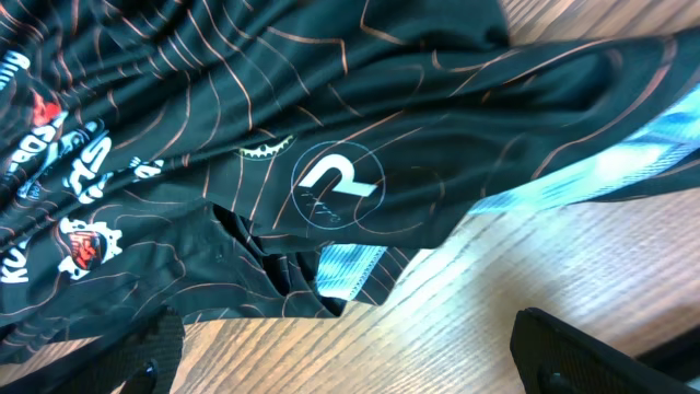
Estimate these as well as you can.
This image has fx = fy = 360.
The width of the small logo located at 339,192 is 5cm.
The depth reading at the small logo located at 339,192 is 17cm.
